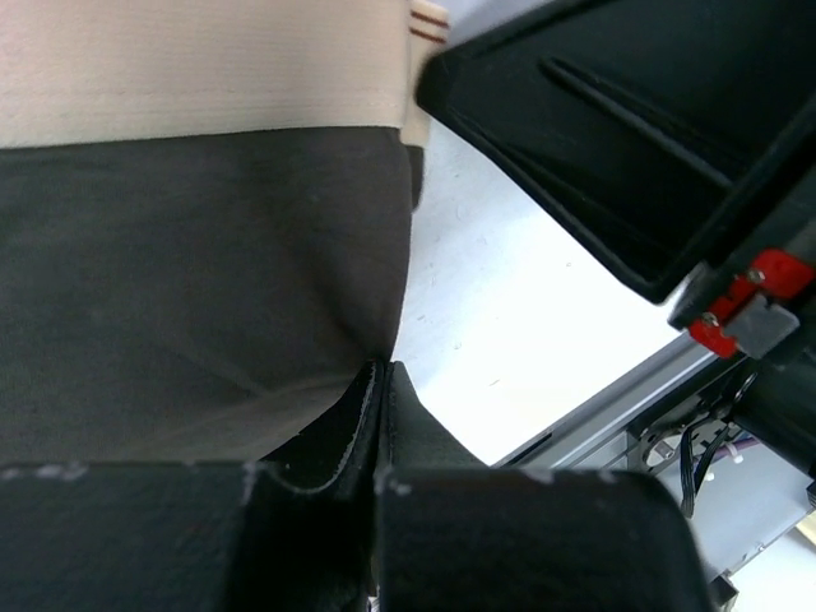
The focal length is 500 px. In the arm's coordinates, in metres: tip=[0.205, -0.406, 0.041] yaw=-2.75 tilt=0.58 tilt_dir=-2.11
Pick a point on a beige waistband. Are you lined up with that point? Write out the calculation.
Beige waistband: at (94, 70)
Going straight down, the gripper lands at: (366, 340)
Offset right in the picture: about -0.055 m
Offset up in the picture: about 0.081 m
Picture right, in the arm's axes = (cos(yaw), sin(yaw)) = (cos(-2.75), sin(-2.75)) = (-0.924, -0.382)
Picture up, in the arm's axes = (-sin(yaw), cos(yaw)) = (0.382, -0.924)
Move = offset right * picture right + offset up * picture up = -0.055 * (-0.924, -0.382) + 0.081 * (0.382, -0.924) = (0.082, -0.054) m
Goal = tip + move = (0.205, -0.406) + (0.082, -0.054) = (0.287, -0.460) m
Distance to move = sqrt(0.082^2 + (-0.054)^2) = 0.098 m
Lined up (within 0.02 m)? 0.098 >= 0.02, so no
